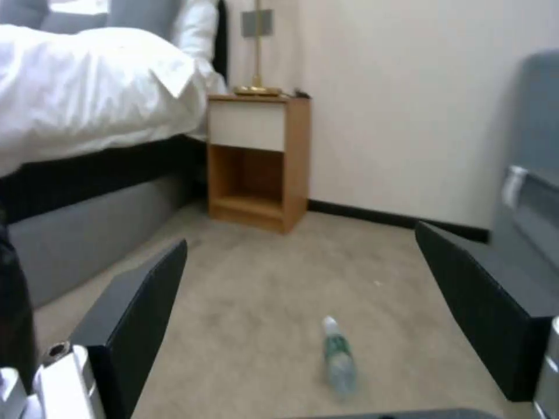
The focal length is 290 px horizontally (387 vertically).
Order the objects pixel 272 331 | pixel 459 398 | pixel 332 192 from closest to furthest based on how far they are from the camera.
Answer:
pixel 459 398, pixel 272 331, pixel 332 192

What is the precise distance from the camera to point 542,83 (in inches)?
37.29

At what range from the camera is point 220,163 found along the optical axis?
4.566 feet

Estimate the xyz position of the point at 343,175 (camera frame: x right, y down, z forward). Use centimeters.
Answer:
(32.1, -11.4, 142.3)

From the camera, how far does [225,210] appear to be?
1.357 m

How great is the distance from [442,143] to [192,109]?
1.060 meters

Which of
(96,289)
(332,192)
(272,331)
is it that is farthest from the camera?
(332,192)

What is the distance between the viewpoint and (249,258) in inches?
41.89

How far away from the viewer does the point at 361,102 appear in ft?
4.363

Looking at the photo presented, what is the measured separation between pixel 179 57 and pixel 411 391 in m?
1.035

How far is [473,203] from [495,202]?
77 mm

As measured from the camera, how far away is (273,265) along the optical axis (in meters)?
1.019

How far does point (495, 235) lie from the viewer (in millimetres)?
1070

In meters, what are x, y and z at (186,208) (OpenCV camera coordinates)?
(-0.473, 0.010, 1.469)

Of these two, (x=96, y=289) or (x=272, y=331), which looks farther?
(x=96, y=289)

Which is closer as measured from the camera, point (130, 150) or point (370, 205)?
point (130, 150)

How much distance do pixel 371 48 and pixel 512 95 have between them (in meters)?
0.560

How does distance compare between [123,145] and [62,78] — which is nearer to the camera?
[62,78]

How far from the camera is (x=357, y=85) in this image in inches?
52.11

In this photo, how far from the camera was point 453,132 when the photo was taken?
1204 millimetres

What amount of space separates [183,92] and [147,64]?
0.138 m

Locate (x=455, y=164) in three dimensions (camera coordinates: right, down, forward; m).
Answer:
(0.757, -0.134, 1.224)

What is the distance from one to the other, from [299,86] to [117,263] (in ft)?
3.267
